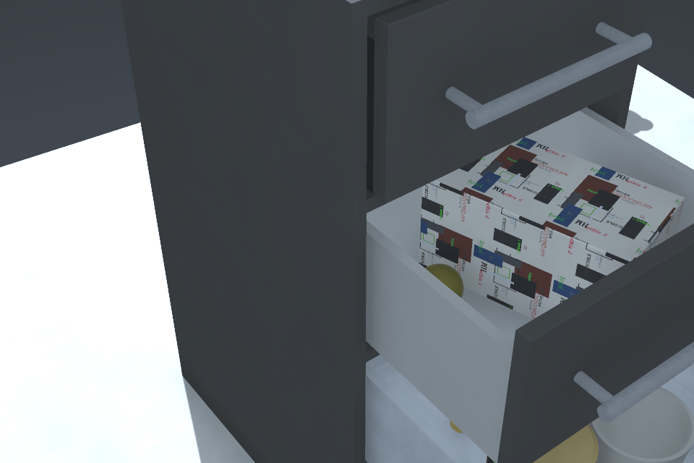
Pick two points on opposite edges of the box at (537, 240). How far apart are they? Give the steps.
Actual size ≈ 12.1 cm
Edge pixels: (512, 308), (570, 154)
Apparent size = sqrt((570 - 512)^2 + (308 - 154)^2) = 165 px
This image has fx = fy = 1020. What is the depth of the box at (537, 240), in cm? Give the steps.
Distance = focal length * actual size / apparent size = 1020 * 12.1 / 165 = 74.8 cm
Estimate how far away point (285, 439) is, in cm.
90.8
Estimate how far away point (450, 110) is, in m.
0.625
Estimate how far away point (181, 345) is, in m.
1.053
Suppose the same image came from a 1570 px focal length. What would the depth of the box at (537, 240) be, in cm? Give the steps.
Distance = focal length * actual size / apparent size = 1570 * 12.1 / 165 = 115.1 cm
